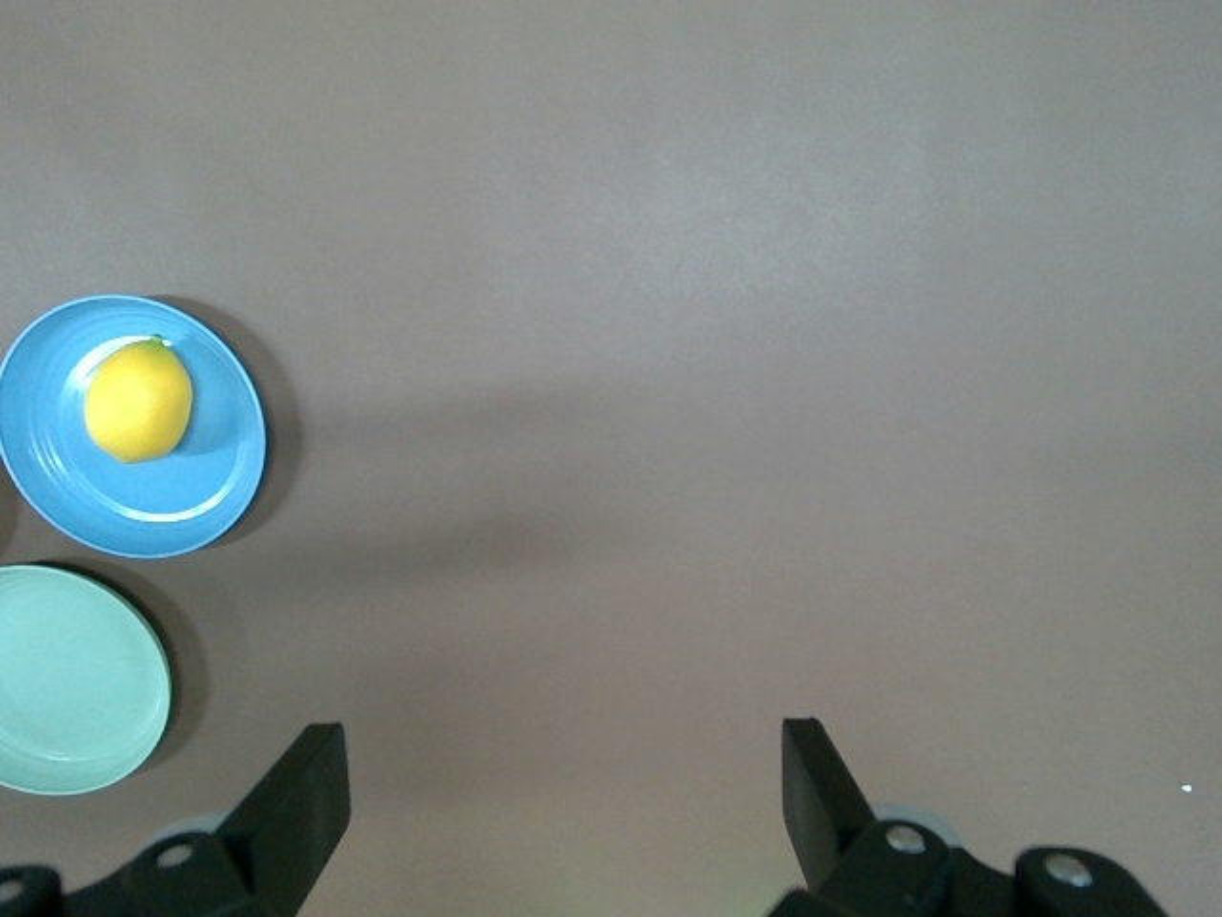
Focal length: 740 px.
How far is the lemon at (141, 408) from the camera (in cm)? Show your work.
Real size ≈ 7.6 cm
Edge pixels: (113, 352), (163, 453)
Apparent size = √((163 − 113)² + (453 − 352)²) = 113 px
Depth = focal length × real size / apparent size = 740 × 7.6 / 113 = 49.8 cm
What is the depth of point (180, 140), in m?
0.528
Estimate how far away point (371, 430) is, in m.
0.571
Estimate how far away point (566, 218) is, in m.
0.540
